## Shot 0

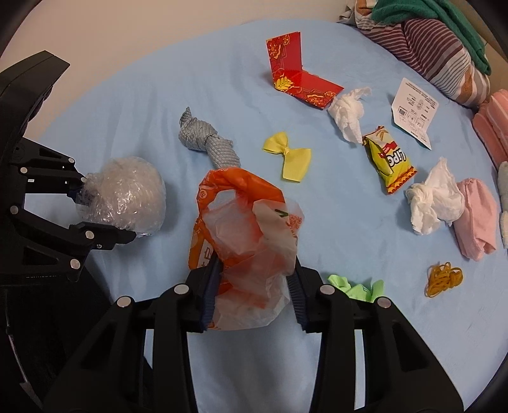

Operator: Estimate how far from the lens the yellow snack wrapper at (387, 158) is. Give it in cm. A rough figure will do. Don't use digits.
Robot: Nineteen centimetres.
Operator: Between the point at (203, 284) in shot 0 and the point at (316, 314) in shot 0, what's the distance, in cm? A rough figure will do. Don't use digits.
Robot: Five centimetres.
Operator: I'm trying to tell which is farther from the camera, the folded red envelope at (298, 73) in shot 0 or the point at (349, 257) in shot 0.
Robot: The folded red envelope at (298, 73) in shot 0.
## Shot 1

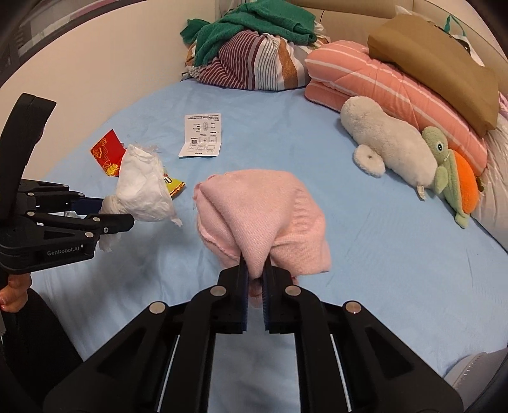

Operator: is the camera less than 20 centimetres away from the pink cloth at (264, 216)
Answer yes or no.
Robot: Yes.
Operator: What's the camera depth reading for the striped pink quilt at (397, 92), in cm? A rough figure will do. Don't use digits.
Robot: Thirty-two centimetres.
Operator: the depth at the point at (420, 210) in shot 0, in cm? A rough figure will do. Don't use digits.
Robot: Sixteen centimetres.
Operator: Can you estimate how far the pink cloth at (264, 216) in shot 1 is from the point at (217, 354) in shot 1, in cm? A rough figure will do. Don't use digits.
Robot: Twenty centimetres.
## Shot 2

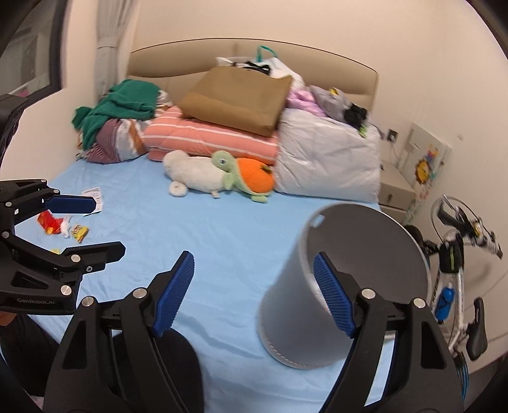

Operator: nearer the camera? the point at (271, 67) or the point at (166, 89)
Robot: The point at (271, 67).
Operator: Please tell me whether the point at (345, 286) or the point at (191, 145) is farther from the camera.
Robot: The point at (191, 145).
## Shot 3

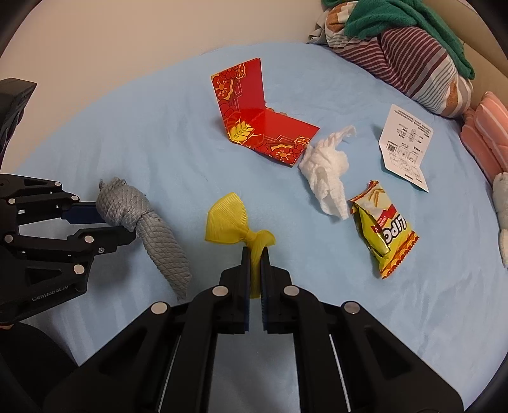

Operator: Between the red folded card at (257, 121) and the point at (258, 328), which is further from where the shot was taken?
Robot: The red folded card at (257, 121).
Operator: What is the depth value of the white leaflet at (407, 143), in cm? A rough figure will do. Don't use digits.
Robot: Twenty-two centimetres.
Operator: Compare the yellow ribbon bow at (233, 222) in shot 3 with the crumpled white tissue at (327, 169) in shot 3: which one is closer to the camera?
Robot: The yellow ribbon bow.
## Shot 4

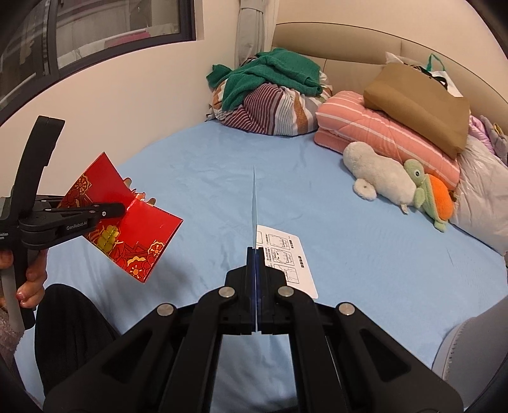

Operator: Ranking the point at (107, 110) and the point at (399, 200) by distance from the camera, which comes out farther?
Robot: The point at (107, 110).
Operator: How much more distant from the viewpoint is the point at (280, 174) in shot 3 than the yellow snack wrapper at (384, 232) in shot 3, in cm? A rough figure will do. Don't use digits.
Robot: Six centimetres.
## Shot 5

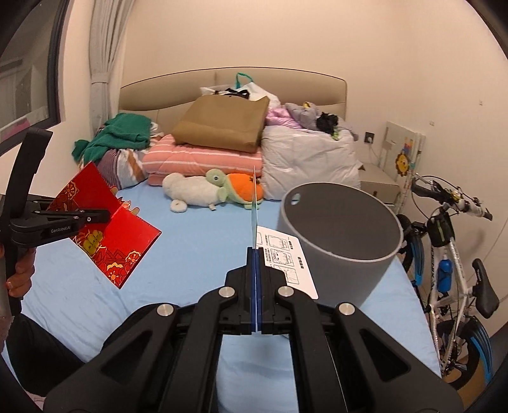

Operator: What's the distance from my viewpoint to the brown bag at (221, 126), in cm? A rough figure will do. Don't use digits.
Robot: Eighty-two centimetres.
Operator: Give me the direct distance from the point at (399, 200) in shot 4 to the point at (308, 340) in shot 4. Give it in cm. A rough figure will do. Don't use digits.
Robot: Fifty-nine centimetres.
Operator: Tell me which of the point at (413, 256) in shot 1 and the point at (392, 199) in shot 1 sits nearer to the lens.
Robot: The point at (413, 256) in shot 1.
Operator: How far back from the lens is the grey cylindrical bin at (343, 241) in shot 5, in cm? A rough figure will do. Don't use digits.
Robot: Forty-three centimetres.
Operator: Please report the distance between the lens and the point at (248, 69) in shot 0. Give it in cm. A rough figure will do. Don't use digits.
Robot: Thirty centimetres.
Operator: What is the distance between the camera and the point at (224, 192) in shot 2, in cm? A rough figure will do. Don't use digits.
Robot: Seventy-two centimetres.
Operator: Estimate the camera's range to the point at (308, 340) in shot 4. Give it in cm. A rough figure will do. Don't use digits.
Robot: Five centimetres.
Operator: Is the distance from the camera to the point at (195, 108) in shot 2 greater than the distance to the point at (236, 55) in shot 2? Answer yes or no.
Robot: No.
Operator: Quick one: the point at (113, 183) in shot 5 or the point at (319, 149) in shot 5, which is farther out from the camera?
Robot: The point at (113, 183) in shot 5.
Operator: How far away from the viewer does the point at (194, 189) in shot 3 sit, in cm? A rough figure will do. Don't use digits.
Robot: Nineteen centimetres.
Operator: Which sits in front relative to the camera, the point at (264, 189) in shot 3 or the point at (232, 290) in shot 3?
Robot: The point at (232, 290) in shot 3.
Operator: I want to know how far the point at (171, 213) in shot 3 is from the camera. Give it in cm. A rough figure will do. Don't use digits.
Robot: Eighteen centimetres.
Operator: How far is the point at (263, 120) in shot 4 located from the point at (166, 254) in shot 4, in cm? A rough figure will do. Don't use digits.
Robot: Sixty-five centimetres.
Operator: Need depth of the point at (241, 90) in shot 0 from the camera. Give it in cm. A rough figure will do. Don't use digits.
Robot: Twenty-seven centimetres.
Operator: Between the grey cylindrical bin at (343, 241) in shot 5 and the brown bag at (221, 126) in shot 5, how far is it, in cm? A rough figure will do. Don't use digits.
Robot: Sixty-eight centimetres.
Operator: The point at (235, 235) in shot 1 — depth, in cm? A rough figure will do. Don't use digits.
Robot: Twelve centimetres.
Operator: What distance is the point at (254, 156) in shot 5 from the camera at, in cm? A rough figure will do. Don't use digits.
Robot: Eighty-five centimetres.
